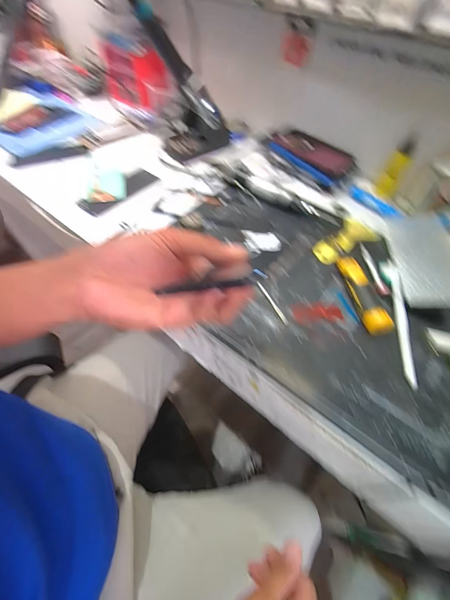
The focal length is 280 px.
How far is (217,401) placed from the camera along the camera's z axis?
1.090 meters

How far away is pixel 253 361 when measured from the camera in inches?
13.54

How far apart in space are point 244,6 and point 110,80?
450 mm

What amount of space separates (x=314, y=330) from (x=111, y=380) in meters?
0.382

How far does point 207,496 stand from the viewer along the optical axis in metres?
0.467

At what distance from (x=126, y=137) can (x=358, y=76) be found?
0.493m

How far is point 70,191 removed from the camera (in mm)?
567

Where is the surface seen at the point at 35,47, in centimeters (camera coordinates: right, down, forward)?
(-55.8, -74.1, 81.2)

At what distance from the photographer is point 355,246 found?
46.2 centimetres

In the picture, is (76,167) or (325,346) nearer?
(325,346)

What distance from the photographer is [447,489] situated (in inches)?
10.65

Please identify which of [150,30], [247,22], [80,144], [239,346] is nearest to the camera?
[239,346]

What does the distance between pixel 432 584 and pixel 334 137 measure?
990mm

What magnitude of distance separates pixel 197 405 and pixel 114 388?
640mm

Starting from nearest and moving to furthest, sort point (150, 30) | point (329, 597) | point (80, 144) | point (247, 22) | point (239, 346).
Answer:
point (239, 346) → point (150, 30) → point (247, 22) → point (80, 144) → point (329, 597)

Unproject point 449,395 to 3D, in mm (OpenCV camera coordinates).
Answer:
(264, 112, 324)

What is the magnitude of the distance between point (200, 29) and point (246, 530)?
881mm

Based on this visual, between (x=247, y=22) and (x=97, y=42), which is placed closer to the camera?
(x=247, y=22)

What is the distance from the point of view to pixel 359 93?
1.705 feet

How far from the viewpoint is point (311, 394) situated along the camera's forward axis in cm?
32.3

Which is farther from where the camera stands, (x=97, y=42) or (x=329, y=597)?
(x=329, y=597)

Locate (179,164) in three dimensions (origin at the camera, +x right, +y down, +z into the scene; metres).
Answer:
(-0.097, -0.287, 0.587)

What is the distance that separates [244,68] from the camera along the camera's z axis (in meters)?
0.613
